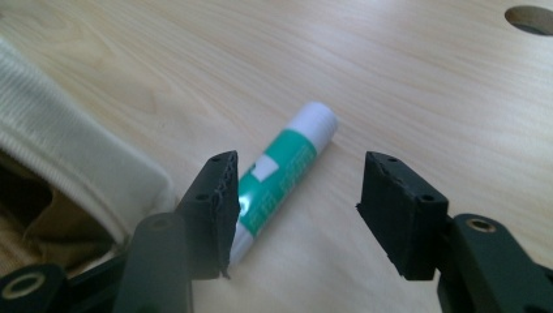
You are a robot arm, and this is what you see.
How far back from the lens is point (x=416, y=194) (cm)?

~7.2 centimeters

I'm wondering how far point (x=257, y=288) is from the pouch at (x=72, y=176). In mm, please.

~91 millimeters

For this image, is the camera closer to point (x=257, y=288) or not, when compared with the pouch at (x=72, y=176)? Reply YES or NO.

NO

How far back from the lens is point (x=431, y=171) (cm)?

~16.7 centimeters

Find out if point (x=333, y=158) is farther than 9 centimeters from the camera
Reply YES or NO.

YES

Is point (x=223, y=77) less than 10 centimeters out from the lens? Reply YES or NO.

NO

